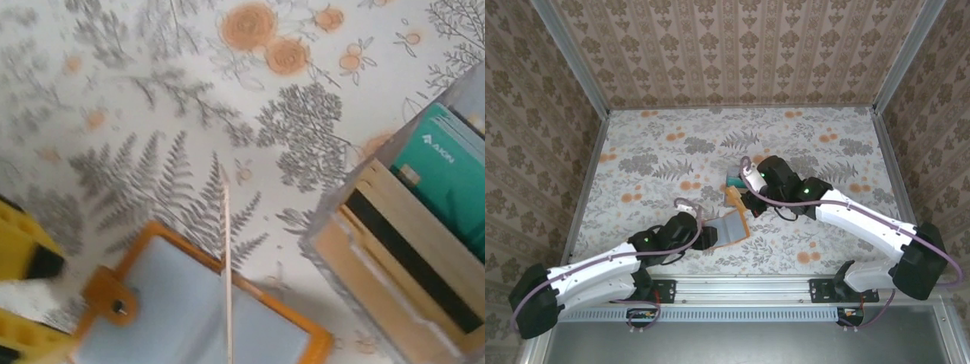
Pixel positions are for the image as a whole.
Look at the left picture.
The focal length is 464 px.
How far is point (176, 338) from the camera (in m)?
0.27
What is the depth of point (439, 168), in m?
0.22
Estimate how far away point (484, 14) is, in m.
0.29
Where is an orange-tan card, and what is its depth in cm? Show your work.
Position in the image: (409, 266)
Endpoints: (339, 206), (480, 348)
Apparent span = √((480 − 339)² + (348 − 206)²) = 200 px
True span ≈ 9.4 cm
Depth = focal length × true span / apparent span = 464 × 9.4 / 200 = 21.8 cm
